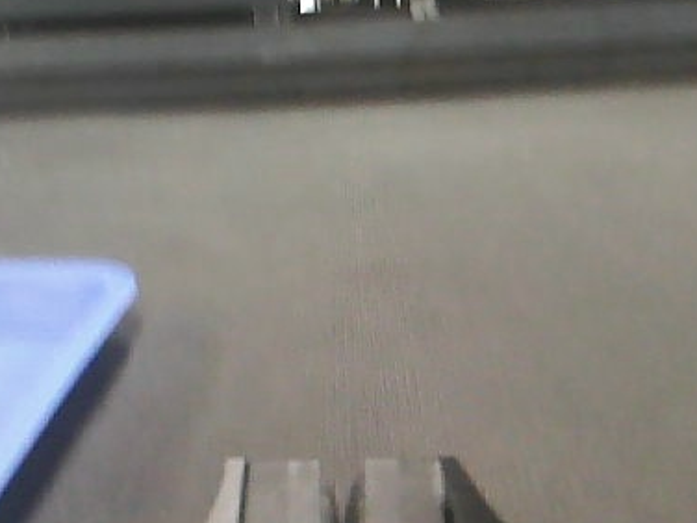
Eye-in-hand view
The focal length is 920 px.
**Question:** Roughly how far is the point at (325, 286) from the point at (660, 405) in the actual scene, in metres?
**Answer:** Approximately 0.213 m

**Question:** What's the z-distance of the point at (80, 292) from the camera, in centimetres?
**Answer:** Approximately 51.3 cm

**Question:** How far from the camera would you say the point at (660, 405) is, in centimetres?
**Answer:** Approximately 41.0 cm

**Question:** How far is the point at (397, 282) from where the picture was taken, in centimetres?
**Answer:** Approximately 54.9 cm

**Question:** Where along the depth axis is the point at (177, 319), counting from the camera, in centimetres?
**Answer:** Approximately 51.9 cm

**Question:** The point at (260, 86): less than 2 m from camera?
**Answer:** Yep

